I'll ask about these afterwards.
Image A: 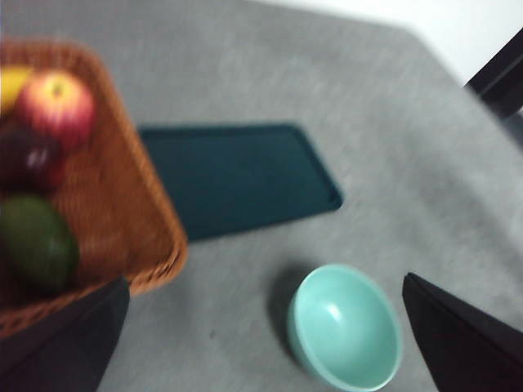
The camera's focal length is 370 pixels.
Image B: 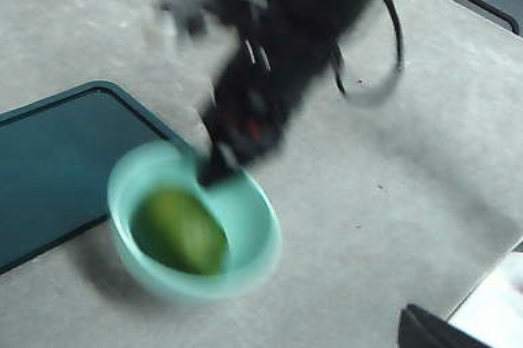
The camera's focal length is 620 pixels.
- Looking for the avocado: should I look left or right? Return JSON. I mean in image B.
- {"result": "left"}
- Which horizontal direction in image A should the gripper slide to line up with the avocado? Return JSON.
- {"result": "left"}
